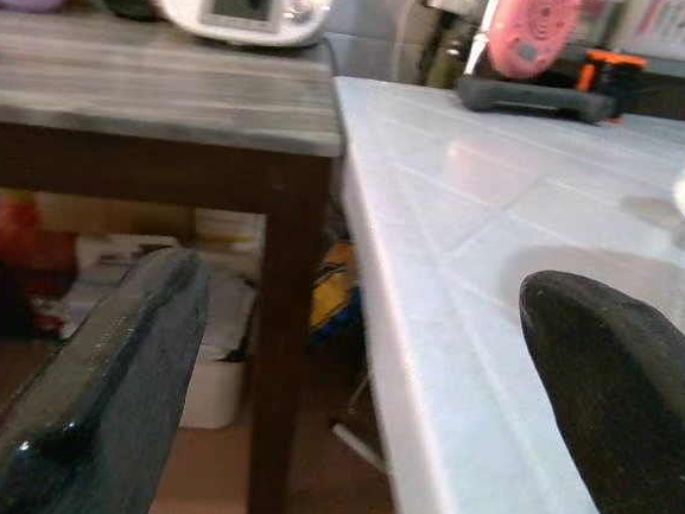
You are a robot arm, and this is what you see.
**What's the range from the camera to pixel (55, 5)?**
802mm

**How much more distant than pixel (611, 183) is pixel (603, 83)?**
225mm

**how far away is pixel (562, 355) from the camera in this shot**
88mm

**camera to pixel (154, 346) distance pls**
71mm

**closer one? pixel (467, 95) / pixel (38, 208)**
pixel (467, 95)

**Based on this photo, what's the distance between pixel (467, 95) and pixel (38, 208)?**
809mm

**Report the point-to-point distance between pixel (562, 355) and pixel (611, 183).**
419mm

